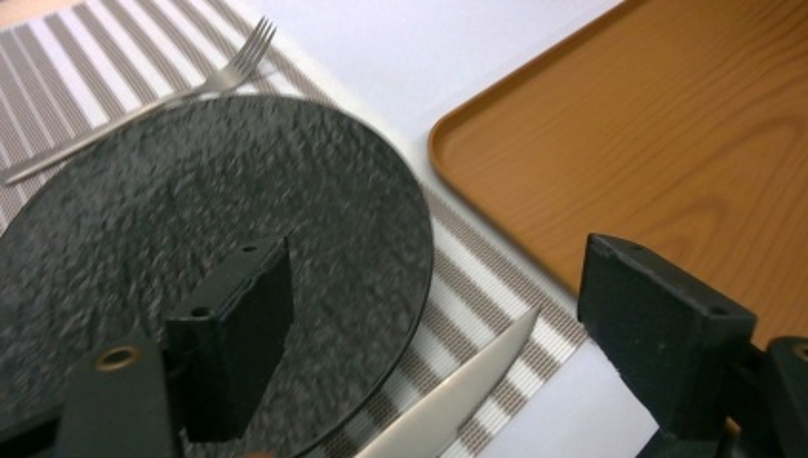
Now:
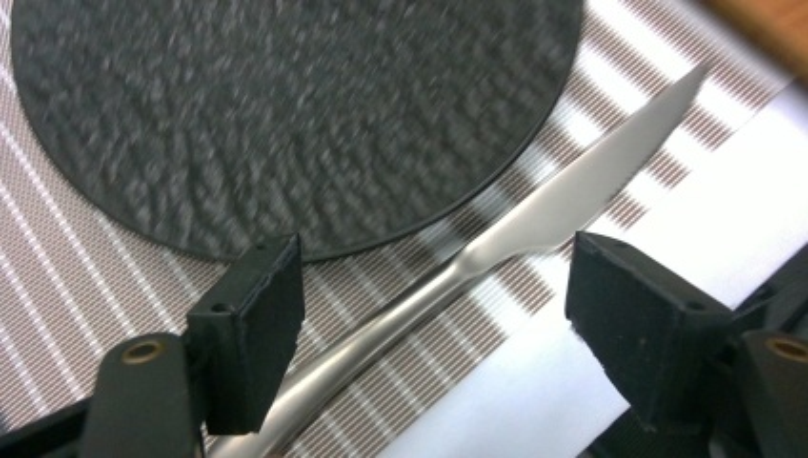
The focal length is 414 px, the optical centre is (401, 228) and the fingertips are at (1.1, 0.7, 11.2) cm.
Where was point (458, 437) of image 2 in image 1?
out of view
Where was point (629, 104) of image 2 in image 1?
[479, 338]
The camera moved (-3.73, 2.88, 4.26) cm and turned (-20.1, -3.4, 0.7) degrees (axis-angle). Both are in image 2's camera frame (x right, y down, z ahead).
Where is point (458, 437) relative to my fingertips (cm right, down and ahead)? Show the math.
Same point in image 1: out of view, so can't triangulate
Depth by eye: about 13.0 cm
Right of the camera = (x - centre x) * depth / focal length = (458 - 401) * 13.0 / 414 = 1.8 cm
Down from the camera = (y - centre y) * depth / focal length = (437 - 228) * 13.0 / 414 = 6.6 cm
From the fingertips = (right, down, depth) - fingertips = (1.8, 6.6, 13.0) - (1.1, 0.7, 11.2) = (0.7, 5.9, 1.8) cm
Would closing now pinch that exact spot? no
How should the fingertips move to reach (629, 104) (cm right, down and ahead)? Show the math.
Same point in image 1: (479, 338)
Lens distortion: small
With the camera's turn undone = (479, 338) rotated by (20.1, 3.4, -0.7) degrees = (503, 189)
Disparity in x = 503 - 629 = -126 px
Pixels from centre = 503 - 401 = 102 px
Depth = (focal length * move right - pixels from centre * move ahead) / disparity = (414 * (-3.73) - 102 * 4.26) / (-126) = (-1544.22 - 434.52) / (-126) = -1978.74 / (-126) = 15.7 cm
Right of the camera = (x - centre x) * depth / focal length = (629 - 401) * 15.7 / 414 = 8.6 cm
Down from the camera = (y - centre y) * depth / focal length = (104 - 228) * 15.7 / 414 = -4.7 cm
From the fingertips = (right, down, depth) - fingertips = (8.6, -4.7, 15.7) - (1.1, 0.7, 11.2) = (7.5, -5.4, 4.5) cm
Would closing now pinch that exact spot? no
